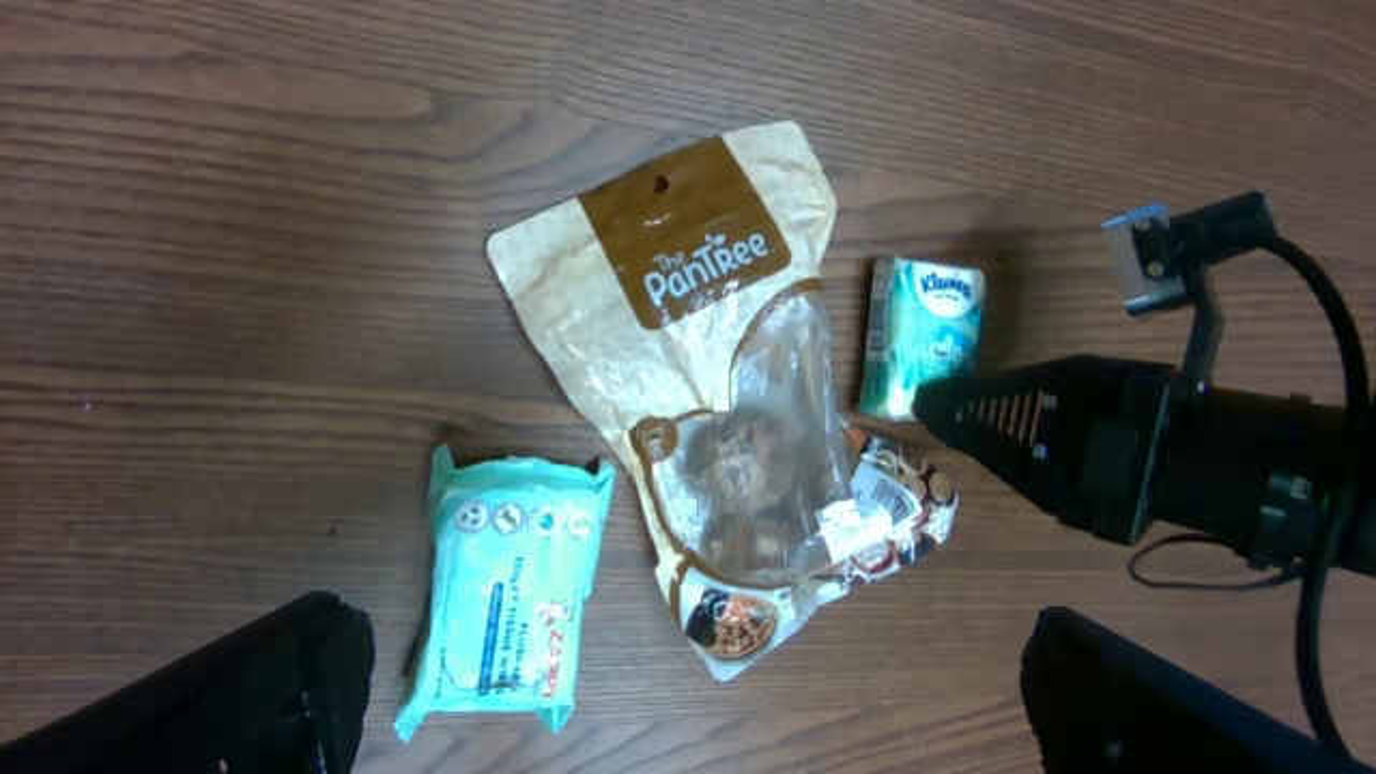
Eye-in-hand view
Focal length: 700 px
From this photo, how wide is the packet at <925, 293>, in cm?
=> 5.1
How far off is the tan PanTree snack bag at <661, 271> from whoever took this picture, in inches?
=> 11.2
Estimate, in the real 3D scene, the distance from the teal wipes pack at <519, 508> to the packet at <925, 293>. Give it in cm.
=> 20.6
